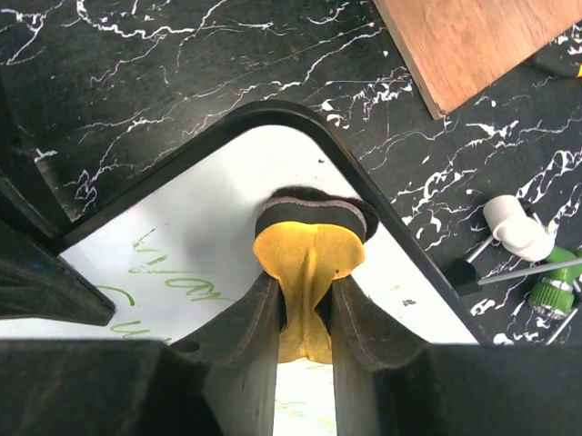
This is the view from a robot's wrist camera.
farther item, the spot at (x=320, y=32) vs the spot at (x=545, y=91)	spot at (x=545, y=91)
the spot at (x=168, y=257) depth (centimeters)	15.3
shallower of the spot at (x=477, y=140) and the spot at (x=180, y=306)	spot at (x=180, y=306)
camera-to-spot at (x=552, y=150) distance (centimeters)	40.5
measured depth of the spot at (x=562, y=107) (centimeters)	40.4
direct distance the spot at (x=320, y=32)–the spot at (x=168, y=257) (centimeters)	25.4
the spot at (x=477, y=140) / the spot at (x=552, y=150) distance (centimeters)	9.9
